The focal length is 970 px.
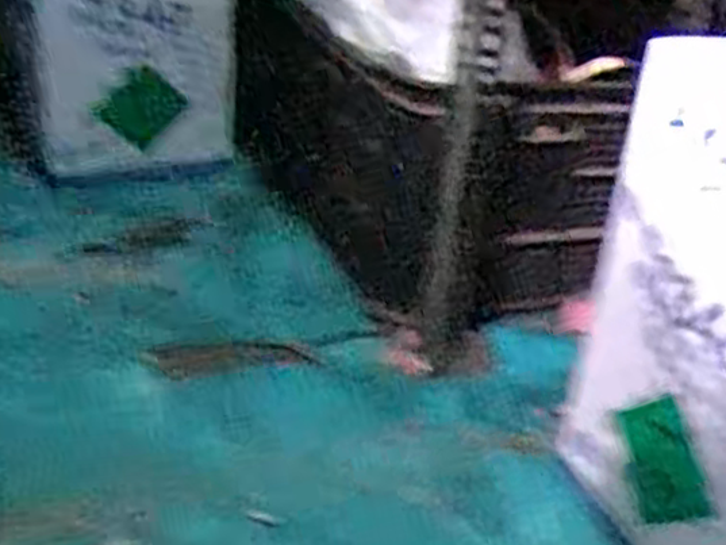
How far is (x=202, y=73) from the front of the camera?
1.337 metres

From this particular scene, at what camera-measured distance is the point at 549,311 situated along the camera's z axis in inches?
45.37

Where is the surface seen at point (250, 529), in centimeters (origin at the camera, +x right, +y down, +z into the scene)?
(-9.4, 21.9, 84.5)

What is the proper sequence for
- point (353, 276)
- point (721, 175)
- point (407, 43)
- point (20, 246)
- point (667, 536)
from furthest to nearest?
point (20, 246), point (353, 276), point (407, 43), point (667, 536), point (721, 175)

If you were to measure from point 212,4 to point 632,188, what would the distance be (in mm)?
718

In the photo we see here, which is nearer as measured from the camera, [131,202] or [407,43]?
[407,43]

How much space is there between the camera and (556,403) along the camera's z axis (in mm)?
994

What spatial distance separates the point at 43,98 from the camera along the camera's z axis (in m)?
1.392

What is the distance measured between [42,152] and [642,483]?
96.4 cm

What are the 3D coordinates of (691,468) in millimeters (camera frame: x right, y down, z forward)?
(261, 156, 748)

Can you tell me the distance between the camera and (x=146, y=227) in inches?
50.96

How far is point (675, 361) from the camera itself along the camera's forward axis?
729 mm

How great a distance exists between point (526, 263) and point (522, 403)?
203 mm

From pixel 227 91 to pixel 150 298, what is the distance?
344 millimetres

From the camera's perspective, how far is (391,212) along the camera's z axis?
45.62 inches

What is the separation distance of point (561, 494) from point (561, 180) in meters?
0.384

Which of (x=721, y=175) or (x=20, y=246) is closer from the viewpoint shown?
(x=721, y=175)

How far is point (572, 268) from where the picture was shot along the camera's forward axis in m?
1.138

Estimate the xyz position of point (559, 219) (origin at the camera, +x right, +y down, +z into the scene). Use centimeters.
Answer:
(23.1, -6.2, 112.2)

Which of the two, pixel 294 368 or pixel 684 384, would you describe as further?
pixel 294 368

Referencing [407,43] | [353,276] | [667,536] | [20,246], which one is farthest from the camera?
[20,246]

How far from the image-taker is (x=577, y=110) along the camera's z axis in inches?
41.47

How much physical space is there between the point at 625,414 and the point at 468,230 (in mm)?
369
